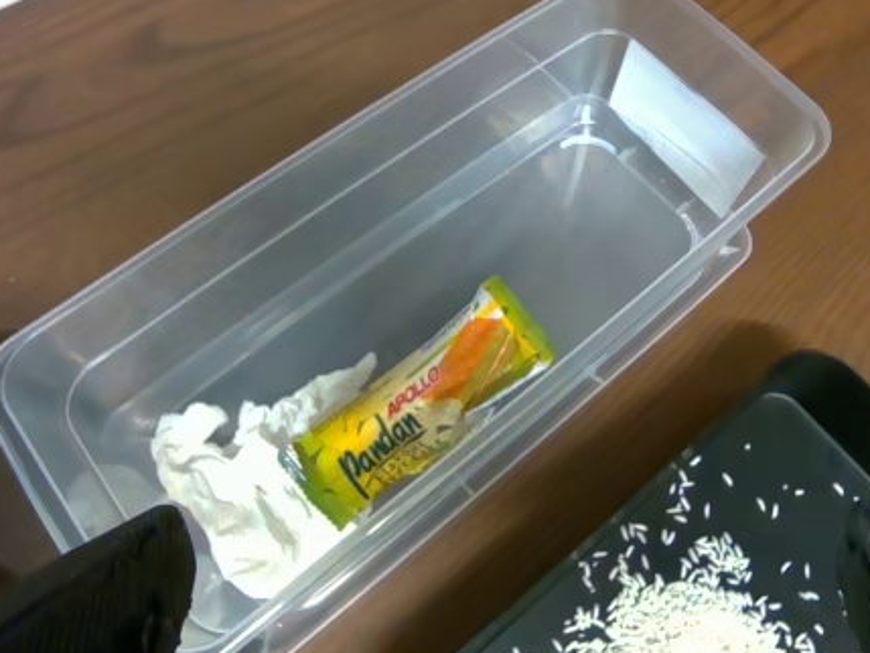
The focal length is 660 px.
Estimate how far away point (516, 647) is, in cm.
28.3
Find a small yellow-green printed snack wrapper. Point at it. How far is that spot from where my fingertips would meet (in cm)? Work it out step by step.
Where the fingertips would meet: at (501, 565), depth ≈ 9.5 cm
Small yellow-green printed snack wrapper: at (398, 428), depth ≈ 30.1 cm
Ahead = object depth - fingertip depth = 30.1 - 9.5 = 20.6 cm
Right of the fingertips ≈ -4.8 cm
Down from the fingertips ≈ 1.3 cm
Distance = sqrt(ahead^2 + right^2 + down^2) = sqrt(20.6^2 + (-4.8)^2 + 1.3^2) = 21.2 cm
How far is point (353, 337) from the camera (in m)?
0.337
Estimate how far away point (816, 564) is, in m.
0.302
